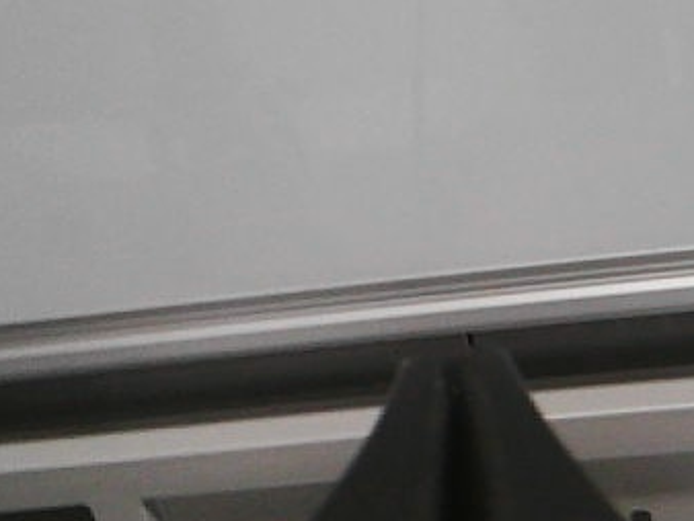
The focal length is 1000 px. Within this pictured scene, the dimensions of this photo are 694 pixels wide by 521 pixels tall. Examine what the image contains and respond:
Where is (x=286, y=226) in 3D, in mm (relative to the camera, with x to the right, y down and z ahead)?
(-18, -10, 306)

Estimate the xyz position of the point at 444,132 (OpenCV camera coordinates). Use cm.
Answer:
(2.7, -3.6, 28.1)

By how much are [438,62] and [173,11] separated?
0.241 feet

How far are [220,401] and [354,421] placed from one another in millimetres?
48

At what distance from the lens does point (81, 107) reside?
296 mm

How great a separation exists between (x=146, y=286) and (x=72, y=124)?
0.187 feet

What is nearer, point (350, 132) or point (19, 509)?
point (350, 132)

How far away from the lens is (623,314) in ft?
0.977

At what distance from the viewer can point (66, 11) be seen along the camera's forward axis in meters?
0.281

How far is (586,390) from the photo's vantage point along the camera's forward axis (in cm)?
32.5

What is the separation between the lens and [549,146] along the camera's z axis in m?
0.277

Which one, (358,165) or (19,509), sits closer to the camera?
(358,165)

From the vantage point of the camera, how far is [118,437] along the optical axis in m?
0.371

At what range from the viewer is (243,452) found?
35.3cm

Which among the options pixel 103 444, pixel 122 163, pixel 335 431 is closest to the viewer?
pixel 122 163

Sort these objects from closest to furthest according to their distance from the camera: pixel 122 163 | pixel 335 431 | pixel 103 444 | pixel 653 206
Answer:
pixel 653 206, pixel 122 163, pixel 335 431, pixel 103 444

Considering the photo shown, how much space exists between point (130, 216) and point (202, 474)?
0.327 feet

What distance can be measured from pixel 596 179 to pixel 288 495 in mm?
166

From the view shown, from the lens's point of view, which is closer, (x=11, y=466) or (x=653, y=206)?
(x=653, y=206)

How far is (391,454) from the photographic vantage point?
91 mm

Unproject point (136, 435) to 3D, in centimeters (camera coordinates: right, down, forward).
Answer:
(-7.2, 6.0, 36.9)

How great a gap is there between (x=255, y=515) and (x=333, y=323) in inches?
3.97

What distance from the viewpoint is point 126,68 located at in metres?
0.287
